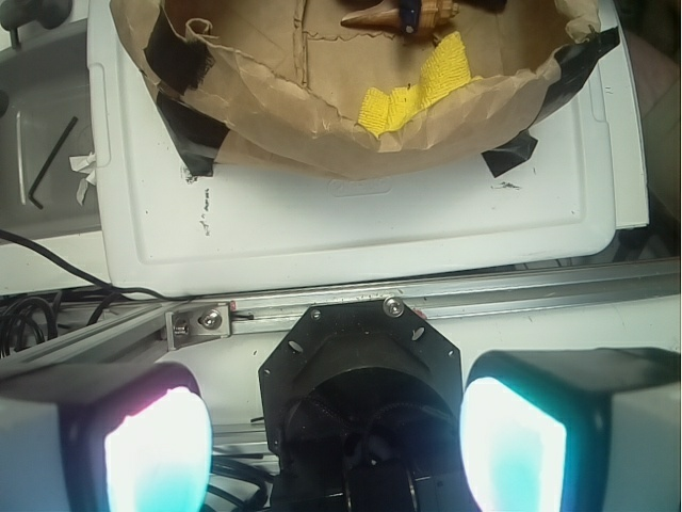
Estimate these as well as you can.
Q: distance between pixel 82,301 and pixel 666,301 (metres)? around 0.528 m
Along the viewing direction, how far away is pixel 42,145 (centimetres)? around 38.8 cm
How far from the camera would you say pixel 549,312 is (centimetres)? around 27.7 cm
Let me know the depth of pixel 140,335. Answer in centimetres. around 23.4 cm
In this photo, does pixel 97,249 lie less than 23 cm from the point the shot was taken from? no
